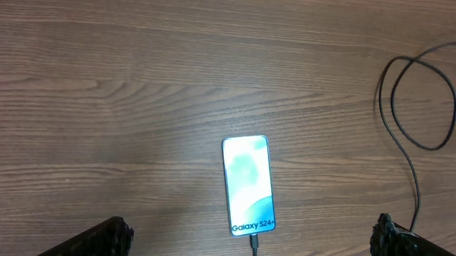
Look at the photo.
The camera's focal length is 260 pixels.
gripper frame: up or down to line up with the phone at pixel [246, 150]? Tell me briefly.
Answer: Go down.
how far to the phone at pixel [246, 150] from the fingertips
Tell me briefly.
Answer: 32.9 cm, roughly.
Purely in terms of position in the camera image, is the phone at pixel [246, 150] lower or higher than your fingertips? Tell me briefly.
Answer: In the camera image, the phone at pixel [246, 150] appears higher than the fingertips.
